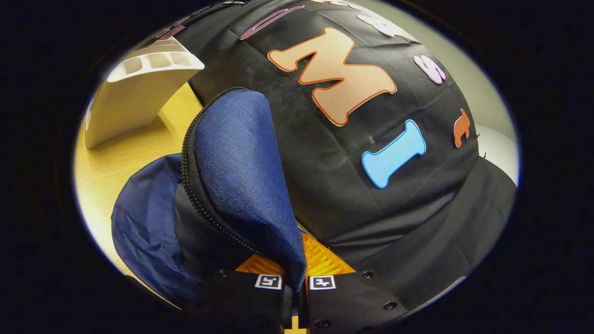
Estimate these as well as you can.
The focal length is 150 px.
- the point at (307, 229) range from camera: 21.4in
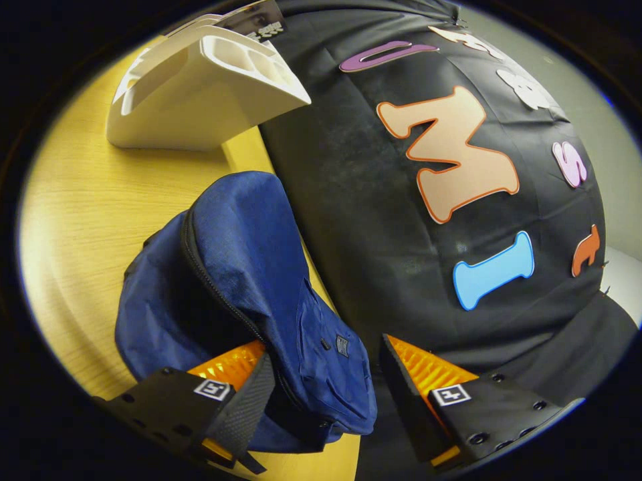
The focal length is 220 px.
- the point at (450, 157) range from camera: 16.4in
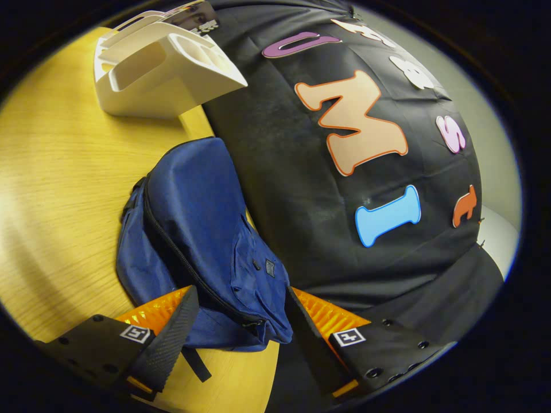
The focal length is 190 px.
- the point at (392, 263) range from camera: 23.9in
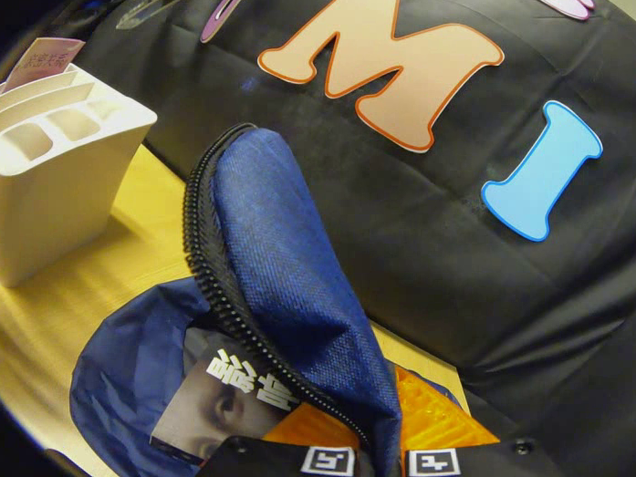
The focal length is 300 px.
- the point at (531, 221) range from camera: 16.6in
